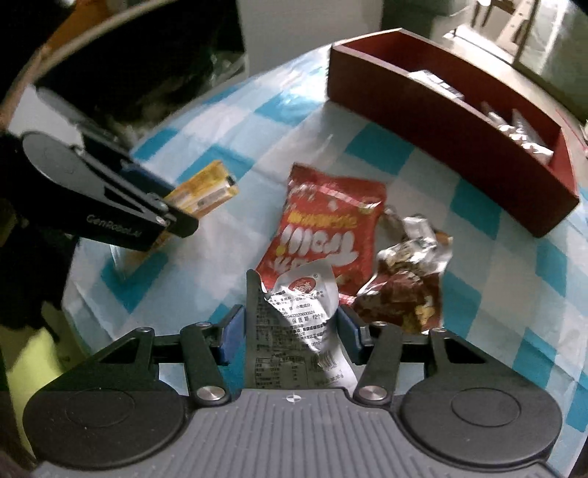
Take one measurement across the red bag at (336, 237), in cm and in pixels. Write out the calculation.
True size ≈ 6.6 cm
Opposite edges: (279, 225), (373, 246)
Apparent size = sqrt((373 - 279)^2 + (246 - 225)^2) = 96 px
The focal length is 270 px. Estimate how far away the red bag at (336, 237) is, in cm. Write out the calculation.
Distance from the camera = focal length * true size / apparent size = 270 * 6.6 / 96 = 18.6 cm
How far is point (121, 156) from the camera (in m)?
0.17
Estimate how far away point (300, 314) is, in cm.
13.0
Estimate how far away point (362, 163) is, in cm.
23.4
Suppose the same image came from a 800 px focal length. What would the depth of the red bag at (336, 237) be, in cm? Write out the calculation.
Distance from the camera = focal length * true size / apparent size = 800 * 6.6 / 96 = 55.0 cm
